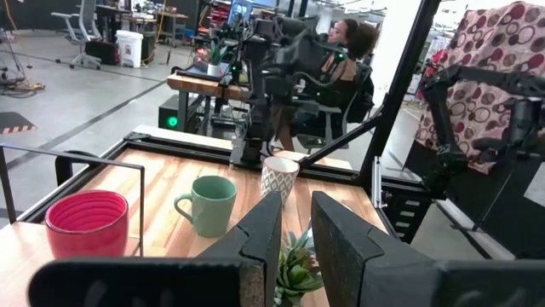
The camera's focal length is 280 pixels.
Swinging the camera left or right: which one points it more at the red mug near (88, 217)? Left.
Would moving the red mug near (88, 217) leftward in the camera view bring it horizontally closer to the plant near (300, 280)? No.
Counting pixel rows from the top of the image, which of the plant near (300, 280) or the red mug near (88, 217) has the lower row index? The red mug.
